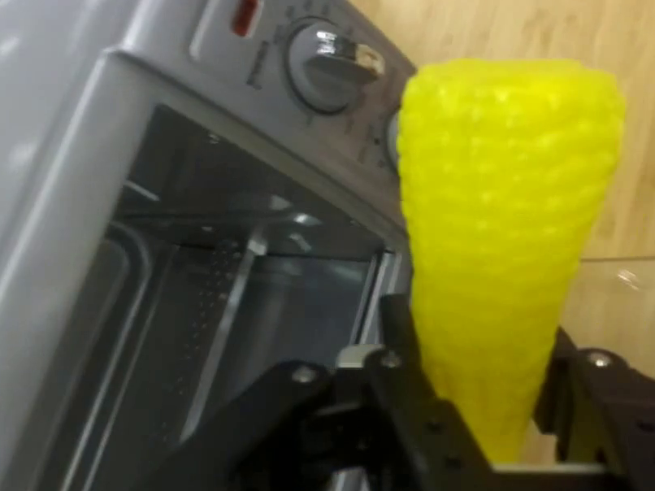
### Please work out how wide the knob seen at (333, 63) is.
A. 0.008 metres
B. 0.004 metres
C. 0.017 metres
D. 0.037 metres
D.

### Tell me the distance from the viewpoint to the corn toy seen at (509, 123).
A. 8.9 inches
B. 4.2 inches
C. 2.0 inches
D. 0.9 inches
B.

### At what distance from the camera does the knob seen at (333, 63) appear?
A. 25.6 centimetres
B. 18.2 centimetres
A.

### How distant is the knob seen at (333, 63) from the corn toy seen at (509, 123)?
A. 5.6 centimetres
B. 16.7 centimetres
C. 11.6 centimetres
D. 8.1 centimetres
B.

